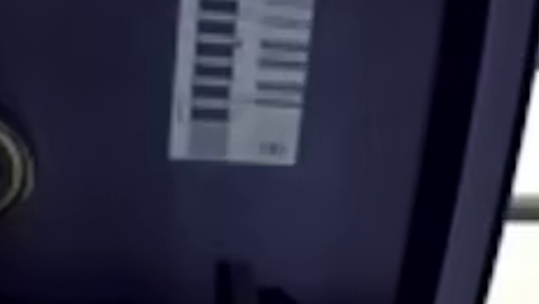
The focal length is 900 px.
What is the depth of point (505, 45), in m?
0.216
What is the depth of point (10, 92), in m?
0.244
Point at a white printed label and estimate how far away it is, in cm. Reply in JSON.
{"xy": [243, 26], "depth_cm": 23.7}
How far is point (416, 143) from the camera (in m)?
0.249
